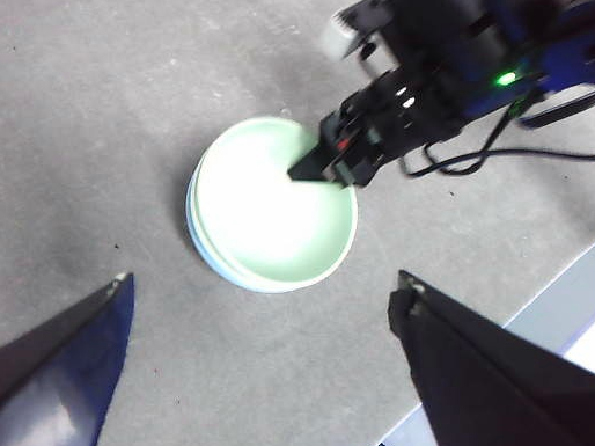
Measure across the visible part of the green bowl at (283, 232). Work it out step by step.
Physical size ~ 14.7 cm
Opposite edges: (223, 134), (322, 277)
Size in the image = sqrt((322 - 223)**2 + (277 - 134)**2) = 174 px
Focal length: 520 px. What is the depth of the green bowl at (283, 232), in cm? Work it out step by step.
Distance = focal length * physical size / size in the image = 520 * 14.7 / 174 = 43.9 cm
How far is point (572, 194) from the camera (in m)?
0.61
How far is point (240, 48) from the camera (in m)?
0.61
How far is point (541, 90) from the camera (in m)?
0.33
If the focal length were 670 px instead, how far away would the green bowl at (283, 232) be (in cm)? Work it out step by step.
Distance = focal length * physical size / size in the image = 670 * 14.7 / 174 = 56.6 cm
